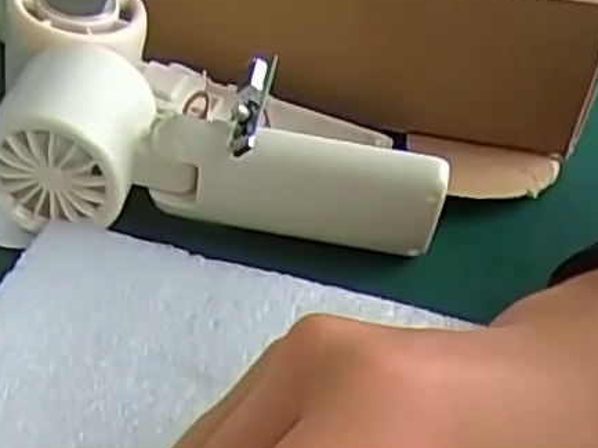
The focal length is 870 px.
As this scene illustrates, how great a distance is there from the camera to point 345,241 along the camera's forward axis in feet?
1.087

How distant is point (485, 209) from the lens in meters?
0.361

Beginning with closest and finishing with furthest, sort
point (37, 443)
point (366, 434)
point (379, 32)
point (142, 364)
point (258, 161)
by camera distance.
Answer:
point (366, 434) < point (37, 443) < point (142, 364) < point (258, 161) < point (379, 32)

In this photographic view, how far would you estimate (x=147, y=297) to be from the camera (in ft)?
0.948

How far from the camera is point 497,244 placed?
360mm

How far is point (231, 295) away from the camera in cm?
29.6

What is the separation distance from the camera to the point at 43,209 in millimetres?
320

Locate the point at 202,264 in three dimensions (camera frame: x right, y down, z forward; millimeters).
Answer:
(-34, 14, 305)

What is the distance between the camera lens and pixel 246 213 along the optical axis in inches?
12.74

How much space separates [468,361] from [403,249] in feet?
0.505

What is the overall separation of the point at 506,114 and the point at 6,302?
0.262 meters

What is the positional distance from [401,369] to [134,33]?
23.1cm

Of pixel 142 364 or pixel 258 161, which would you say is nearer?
pixel 142 364

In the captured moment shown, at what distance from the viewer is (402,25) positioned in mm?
377

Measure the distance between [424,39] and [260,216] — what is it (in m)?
0.117

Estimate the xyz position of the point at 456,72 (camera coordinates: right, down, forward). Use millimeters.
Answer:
(71, -68, 405)

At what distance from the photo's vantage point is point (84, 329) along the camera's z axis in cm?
27.6

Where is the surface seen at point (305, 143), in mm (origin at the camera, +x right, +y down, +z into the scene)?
(2, -28, 311)

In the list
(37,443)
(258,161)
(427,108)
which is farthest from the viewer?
(427,108)

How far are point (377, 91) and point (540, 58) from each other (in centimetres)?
7.4

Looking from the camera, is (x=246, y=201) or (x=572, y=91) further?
(x=572, y=91)

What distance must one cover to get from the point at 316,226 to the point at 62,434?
126 millimetres
